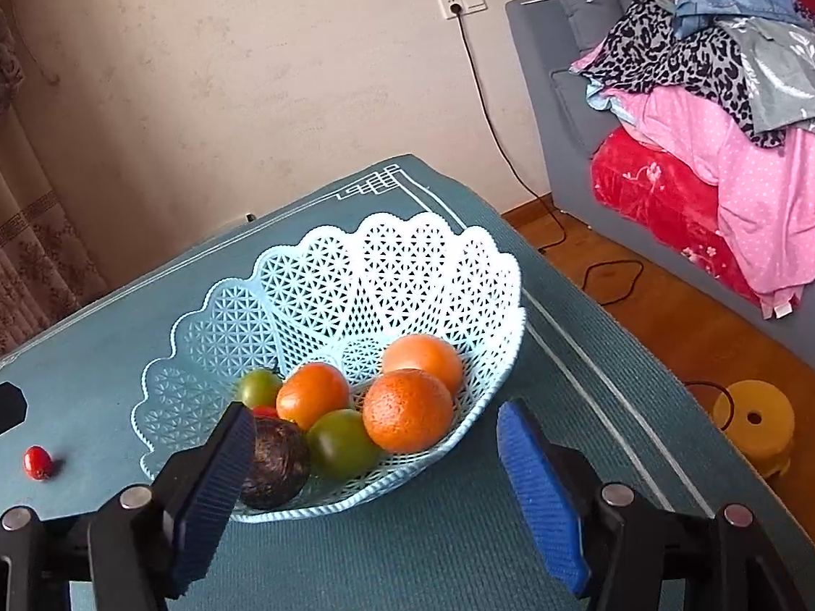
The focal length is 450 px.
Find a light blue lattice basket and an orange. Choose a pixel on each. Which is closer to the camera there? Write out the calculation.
Light blue lattice basket: pixel (338, 295), depth ≈ 31.1 cm
Orange: pixel (407, 410), depth ≈ 17.6 cm
Compare the depths: 17.6 < 31.1
Answer: orange
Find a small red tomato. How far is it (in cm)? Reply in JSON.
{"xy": [37, 462], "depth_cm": 27.0}
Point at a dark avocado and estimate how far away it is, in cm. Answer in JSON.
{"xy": [281, 462], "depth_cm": 17.1}
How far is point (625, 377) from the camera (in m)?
0.201
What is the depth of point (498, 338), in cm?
20.7
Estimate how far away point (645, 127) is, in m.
1.087
